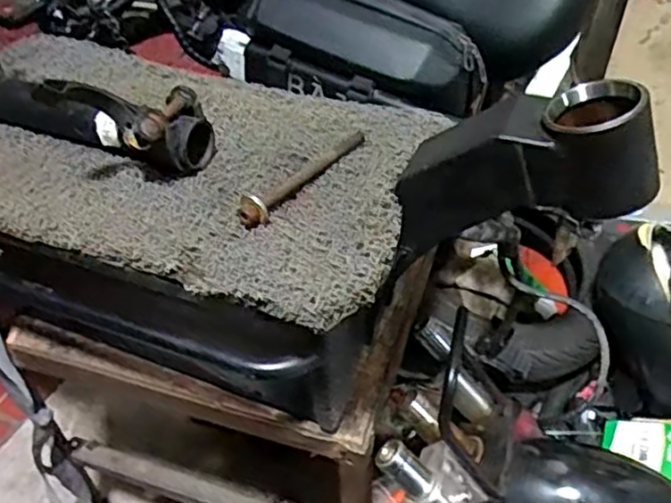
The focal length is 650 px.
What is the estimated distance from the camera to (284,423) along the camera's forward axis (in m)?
0.522

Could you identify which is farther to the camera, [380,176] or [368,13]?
[368,13]

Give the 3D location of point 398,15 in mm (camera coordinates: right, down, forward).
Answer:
(70, -262, 726)

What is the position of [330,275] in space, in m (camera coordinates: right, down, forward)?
(-0.003, 0.014, 0.375)

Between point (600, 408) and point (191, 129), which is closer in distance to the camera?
point (191, 129)

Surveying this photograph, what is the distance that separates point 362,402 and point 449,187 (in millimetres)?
235

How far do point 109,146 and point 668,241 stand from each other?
0.813m

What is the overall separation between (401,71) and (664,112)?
1.513ft

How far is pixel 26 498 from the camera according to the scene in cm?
84.2

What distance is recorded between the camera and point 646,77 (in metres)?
0.937

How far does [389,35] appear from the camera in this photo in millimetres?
718

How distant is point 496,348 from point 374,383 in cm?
24.4

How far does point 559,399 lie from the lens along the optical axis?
93.3cm

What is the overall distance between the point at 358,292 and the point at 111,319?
0.669ft

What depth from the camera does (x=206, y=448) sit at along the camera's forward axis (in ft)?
3.045

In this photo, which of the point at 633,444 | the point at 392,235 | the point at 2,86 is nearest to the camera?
the point at 392,235

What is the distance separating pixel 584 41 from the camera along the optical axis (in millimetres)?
1149

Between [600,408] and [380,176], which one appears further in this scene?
[600,408]

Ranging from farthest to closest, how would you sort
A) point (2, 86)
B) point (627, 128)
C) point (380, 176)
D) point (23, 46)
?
point (23, 46) → point (2, 86) → point (380, 176) → point (627, 128)

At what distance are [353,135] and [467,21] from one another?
0.406 meters

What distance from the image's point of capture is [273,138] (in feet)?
1.598

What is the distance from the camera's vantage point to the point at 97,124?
1.518ft

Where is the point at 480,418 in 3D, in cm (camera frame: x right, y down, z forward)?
(14.0, 16.1, 63.1)
